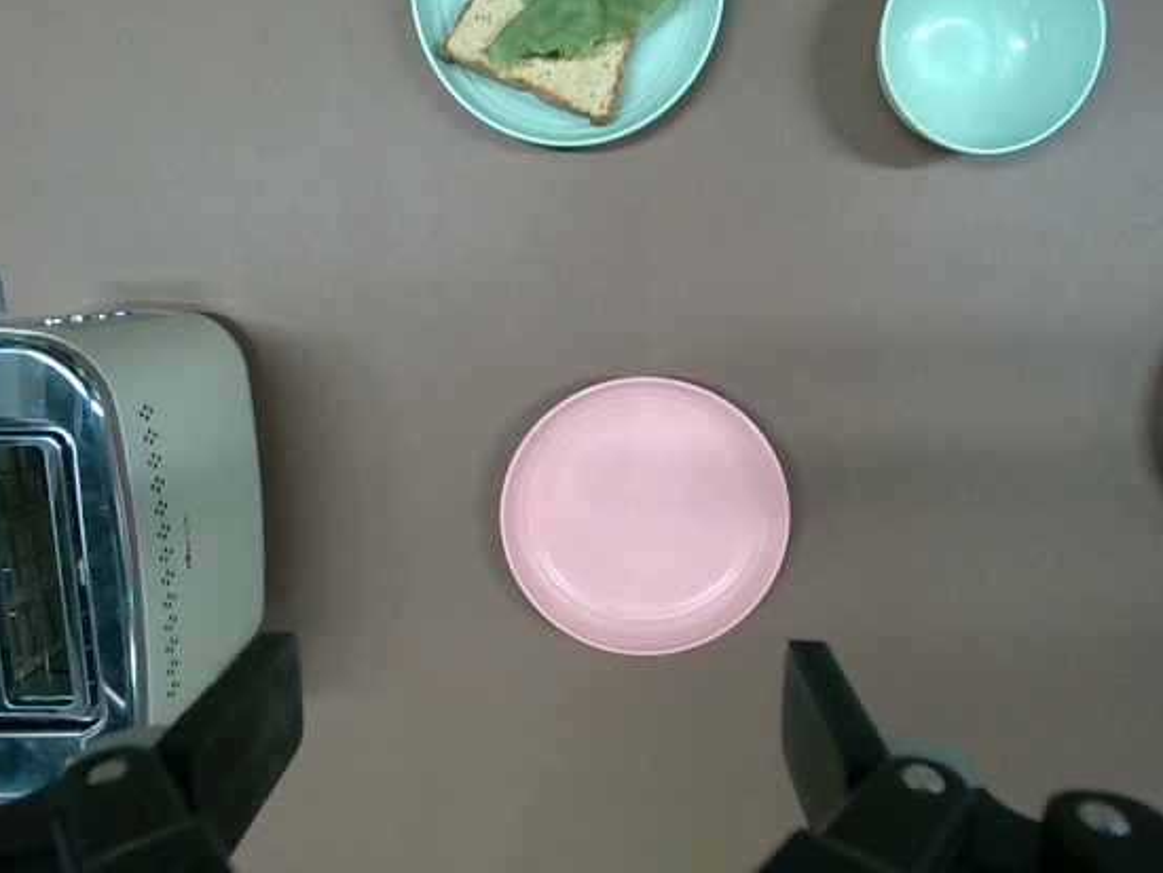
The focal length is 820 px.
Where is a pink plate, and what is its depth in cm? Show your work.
Position in the image: (645, 516)
Edges: (500, 515), (789, 515)
Size in pixels = 789 - 500 = 289 px
True size ≈ 20.1 cm
Depth = focal length × true size / size in pixels = 820 × 20.1 / 289 = 57.0 cm
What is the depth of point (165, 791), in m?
0.11
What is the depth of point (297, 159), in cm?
55.6
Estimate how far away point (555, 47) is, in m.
0.51
